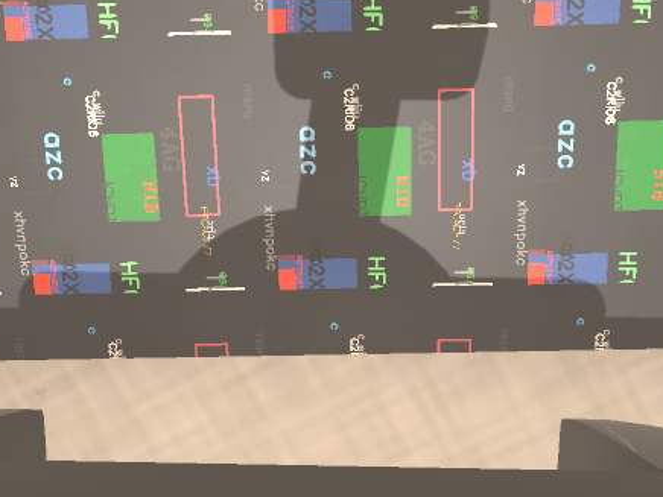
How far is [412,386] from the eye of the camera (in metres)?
0.17

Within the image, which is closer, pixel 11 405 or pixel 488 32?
pixel 488 32

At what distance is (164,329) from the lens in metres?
0.16

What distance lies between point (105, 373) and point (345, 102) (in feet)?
0.27

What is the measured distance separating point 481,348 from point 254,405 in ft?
0.17

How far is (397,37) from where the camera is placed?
151 mm

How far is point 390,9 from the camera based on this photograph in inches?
5.89

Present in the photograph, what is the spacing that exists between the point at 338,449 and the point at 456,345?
0.04m

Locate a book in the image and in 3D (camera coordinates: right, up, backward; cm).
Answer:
(338, 161), at (0.1, 1.7, -15.6)

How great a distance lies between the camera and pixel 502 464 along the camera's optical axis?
178mm

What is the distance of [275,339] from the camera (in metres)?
0.16

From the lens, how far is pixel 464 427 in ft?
0.58

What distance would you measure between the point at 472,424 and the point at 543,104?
73 mm

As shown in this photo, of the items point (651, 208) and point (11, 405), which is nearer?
point (651, 208)

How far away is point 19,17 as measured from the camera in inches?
5.98

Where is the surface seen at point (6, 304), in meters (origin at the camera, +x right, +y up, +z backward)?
(-0.068, -0.012, -0.164)

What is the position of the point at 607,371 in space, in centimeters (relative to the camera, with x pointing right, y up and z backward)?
(6.2, -2.8, -17.3)
